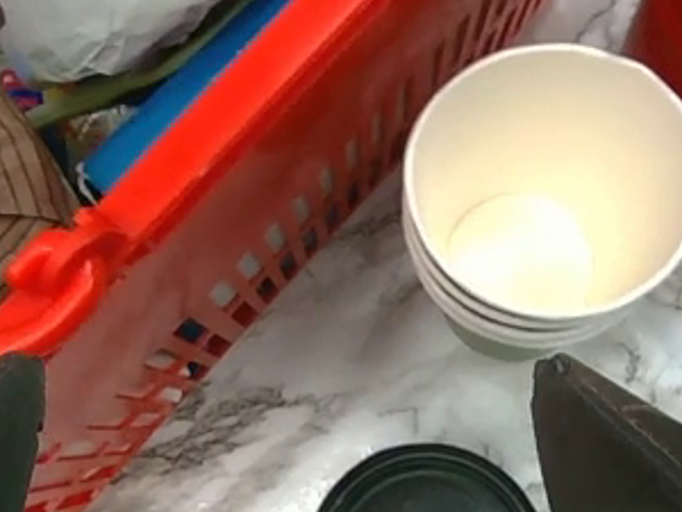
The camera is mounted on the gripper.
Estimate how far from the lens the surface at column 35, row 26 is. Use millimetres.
Estimated at 250 millimetres.

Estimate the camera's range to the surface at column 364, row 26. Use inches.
Looks like 8.6 inches.

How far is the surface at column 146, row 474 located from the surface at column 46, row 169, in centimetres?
I'd say 22.1 centimetres.

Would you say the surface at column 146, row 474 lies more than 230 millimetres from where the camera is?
yes

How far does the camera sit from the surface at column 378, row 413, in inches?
Maybe 16.1 inches.

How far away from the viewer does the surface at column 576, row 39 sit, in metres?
Its depth is about 0.451 metres.

